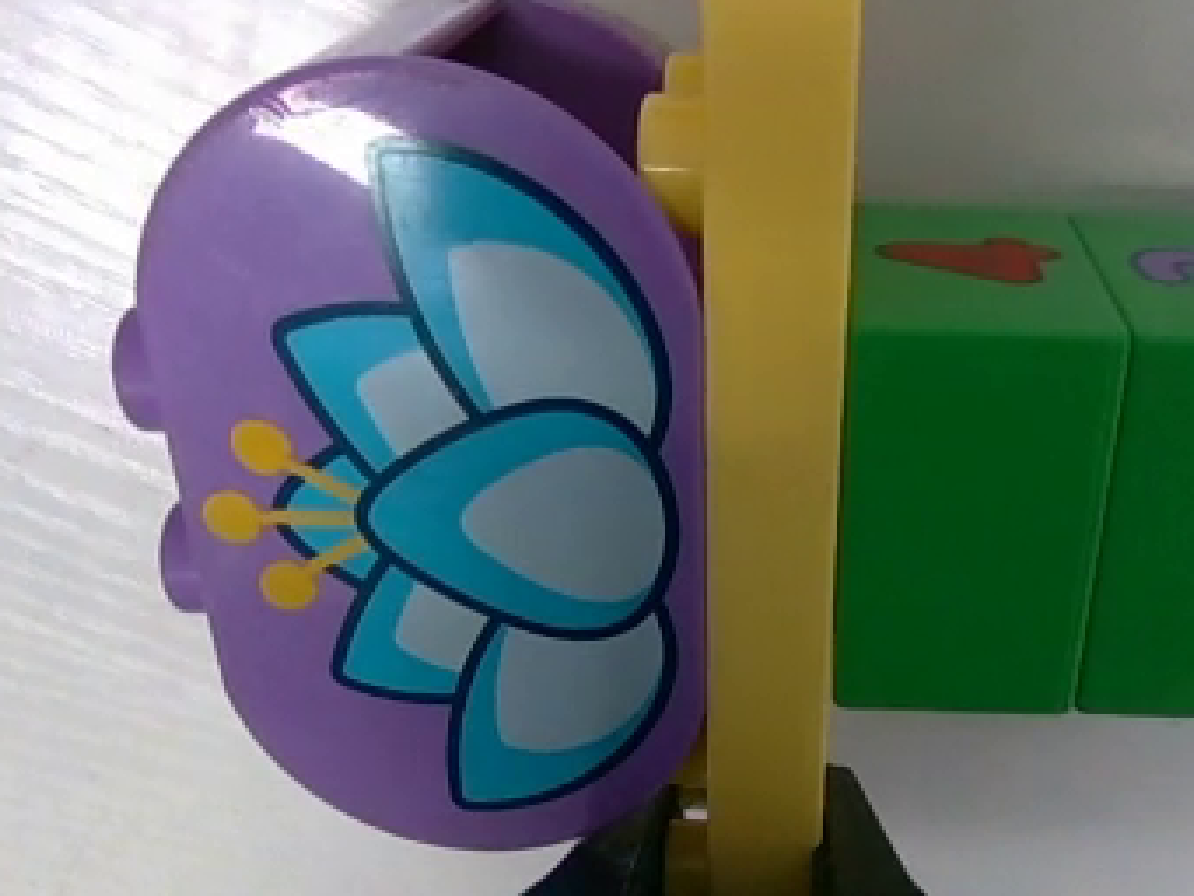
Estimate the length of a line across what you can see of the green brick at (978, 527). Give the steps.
Physical span ≈ 4.5 cm
Edge pixels: (970, 707), (994, 211)
Span in the image = √((994 - 970)² + (707 - 211)²) = 497 px
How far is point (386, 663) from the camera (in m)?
0.110
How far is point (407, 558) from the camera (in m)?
0.105
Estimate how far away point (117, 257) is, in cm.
12.7
